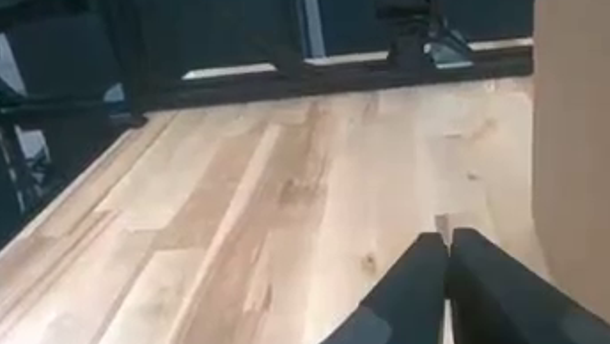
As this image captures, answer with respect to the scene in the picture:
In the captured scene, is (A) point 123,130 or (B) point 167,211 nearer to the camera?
(B) point 167,211

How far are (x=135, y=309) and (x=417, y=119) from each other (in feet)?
1.207

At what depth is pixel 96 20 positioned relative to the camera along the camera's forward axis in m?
0.787

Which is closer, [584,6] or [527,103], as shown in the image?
[584,6]

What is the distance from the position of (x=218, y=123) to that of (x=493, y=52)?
0.376 metres

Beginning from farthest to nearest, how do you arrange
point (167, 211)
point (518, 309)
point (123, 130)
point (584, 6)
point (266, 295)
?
point (123, 130) > point (167, 211) > point (266, 295) > point (584, 6) > point (518, 309)

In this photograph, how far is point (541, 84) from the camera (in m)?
0.348

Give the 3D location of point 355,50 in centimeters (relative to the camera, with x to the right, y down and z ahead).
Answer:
(7.5, -17.5, 82.2)

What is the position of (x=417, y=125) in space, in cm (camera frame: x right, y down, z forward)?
(12.7, -5.3, 63.3)

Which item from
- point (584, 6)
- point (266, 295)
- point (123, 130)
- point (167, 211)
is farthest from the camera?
point (123, 130)

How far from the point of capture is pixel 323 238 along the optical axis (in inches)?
17.86

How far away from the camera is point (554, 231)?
0.348 m

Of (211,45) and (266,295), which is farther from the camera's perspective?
(211,45)

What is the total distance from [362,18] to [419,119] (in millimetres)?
227

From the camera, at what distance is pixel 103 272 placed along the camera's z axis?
46.4 centimetres

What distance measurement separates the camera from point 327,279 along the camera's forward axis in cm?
40.6

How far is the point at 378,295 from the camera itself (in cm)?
7.6

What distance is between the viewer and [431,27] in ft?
2.369

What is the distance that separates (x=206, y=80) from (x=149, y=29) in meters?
0.100

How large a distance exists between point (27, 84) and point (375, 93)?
0.521 meters

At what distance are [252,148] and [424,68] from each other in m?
0.263

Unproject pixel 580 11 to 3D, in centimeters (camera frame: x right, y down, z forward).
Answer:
(13.3, -7.8, 26.0)

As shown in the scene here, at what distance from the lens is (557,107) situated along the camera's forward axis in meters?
0.321
